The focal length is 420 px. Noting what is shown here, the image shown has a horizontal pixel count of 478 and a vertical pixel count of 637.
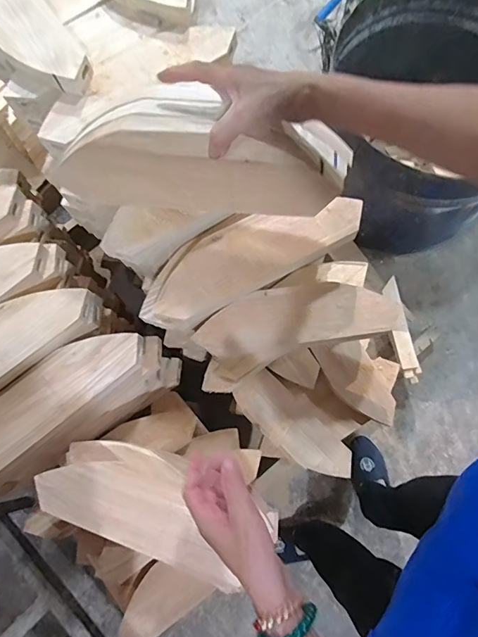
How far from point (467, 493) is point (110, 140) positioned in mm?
455

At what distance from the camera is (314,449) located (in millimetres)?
770

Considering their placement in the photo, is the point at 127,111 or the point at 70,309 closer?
the point at 127,111

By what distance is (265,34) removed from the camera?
150.5 centimetres

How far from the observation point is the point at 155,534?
548mm

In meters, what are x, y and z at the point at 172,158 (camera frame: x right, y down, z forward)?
(-0.070, -0.170, 0.457)

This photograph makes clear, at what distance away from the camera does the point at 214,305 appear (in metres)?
0.57

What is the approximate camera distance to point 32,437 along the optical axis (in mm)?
586

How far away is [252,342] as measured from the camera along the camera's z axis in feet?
2.14

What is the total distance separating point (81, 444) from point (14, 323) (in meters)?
0.20

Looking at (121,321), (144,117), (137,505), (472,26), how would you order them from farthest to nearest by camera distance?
(472,26) > (121,321) > (137,505) > (144,117)

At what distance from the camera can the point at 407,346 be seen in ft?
3.54

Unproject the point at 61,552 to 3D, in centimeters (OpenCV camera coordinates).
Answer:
(-46.1, 61.1, 108.8)

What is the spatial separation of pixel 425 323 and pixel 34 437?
1.05m

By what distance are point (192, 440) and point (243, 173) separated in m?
0.49

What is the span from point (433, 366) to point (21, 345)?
3.512 ft

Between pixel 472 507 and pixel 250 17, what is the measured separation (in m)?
1.73

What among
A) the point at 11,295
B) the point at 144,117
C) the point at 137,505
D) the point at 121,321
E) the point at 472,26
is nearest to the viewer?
the point at 144,117

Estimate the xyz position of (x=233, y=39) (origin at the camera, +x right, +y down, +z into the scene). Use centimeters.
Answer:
(-0.7, -42.3, 65.3)

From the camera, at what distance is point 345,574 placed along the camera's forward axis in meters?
0.84

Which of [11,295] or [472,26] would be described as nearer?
[11,295]

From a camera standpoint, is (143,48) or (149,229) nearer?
(149,229)

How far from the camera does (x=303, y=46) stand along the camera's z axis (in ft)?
4.86
